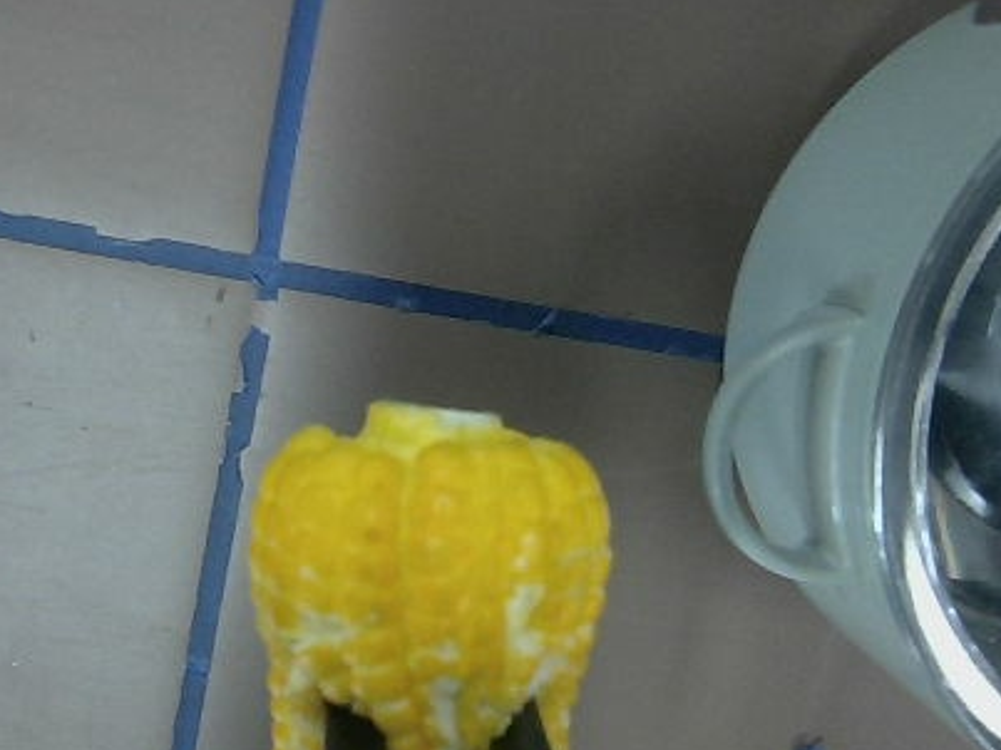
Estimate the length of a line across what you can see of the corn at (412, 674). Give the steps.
True size ~ 4.0 cm
Edges: (270, 655), (575, 696)
Size in the image = sqrt((575 - 270)**2 + (696 - 655)**2) = 308 px
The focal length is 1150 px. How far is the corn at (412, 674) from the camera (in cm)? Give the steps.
Depth = focal length * true size / size in the image = 1150 * 4.0 / 308 = 14.9 cm
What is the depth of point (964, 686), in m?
0.296
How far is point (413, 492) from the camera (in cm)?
14.1
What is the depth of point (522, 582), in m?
0.140
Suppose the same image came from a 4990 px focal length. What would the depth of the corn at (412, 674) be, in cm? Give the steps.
Depth = focal length * true size / size in the image = 4990 * 4.0 / 308 = 64.8 cm
